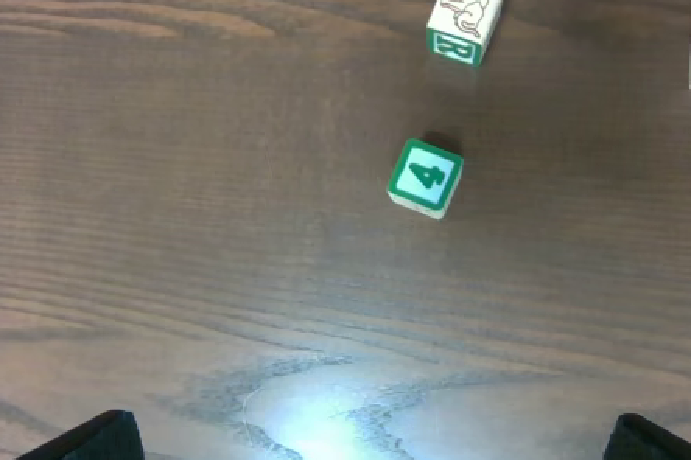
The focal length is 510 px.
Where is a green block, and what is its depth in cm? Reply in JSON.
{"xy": [445, 44], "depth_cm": 26.3}
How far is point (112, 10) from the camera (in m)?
0.311
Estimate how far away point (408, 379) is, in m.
0.276
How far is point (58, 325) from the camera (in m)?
0.307
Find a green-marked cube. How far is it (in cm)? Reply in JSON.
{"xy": [428, 168], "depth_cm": 24.8}
